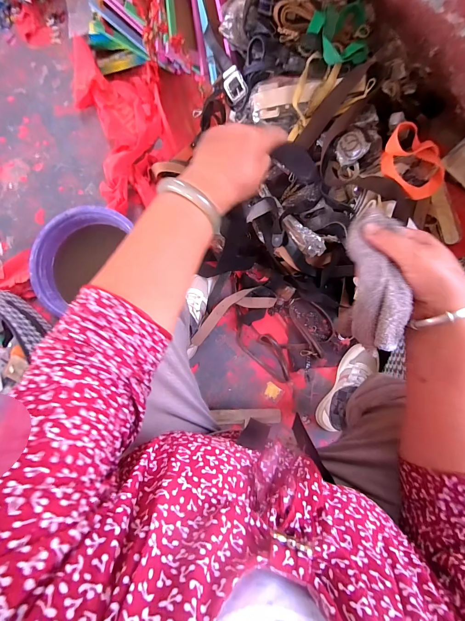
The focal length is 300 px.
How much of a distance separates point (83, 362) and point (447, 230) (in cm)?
94.8

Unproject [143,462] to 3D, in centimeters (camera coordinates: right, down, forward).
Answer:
(-7.6, 12.9, 25.2)

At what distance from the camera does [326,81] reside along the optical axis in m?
0.681

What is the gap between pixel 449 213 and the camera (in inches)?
31.51

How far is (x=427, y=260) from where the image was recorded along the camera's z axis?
0.259 m

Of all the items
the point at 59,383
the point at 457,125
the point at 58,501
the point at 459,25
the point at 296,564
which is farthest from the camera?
the point at 457,125

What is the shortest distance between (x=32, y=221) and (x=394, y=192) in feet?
3.212

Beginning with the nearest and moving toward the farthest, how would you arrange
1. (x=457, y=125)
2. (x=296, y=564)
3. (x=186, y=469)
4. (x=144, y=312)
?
(x=296, y=564) → (x=186, y=469) → (x=144, y=312) → (x=457, y=125)

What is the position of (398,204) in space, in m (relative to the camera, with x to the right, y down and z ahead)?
(0.376, -0.239, 0.668)

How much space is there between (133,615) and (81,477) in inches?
3.08

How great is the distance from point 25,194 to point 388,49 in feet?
3.544

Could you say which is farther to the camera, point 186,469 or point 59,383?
point 186,469

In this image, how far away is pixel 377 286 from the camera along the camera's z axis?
269mm

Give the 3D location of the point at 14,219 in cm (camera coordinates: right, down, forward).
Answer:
(-64.3, -26.8, 87.3)

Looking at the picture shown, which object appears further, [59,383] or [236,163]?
[236,163]

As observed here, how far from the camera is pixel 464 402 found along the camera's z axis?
0.859 ft

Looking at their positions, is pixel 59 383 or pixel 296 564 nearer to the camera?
pixel 296 564

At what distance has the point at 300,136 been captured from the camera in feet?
2.317

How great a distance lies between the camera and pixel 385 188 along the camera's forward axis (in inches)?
26.41

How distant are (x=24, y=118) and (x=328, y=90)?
2.950 ft

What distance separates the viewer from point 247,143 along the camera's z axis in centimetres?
29.7

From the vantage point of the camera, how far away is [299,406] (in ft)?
2.600

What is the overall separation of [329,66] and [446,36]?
0.306 metres
